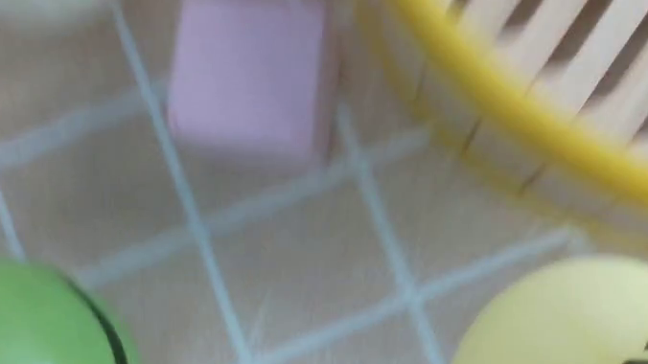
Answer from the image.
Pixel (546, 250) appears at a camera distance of 25.5 cm.
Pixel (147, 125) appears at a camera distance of 26.6 cm.
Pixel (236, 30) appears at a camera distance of 23.5 cm.
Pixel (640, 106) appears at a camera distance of 20.3 cm.
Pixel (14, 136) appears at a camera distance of 26.7 cm.
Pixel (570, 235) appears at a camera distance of 25.6 cm.
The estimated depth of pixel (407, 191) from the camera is 26.0 cm.
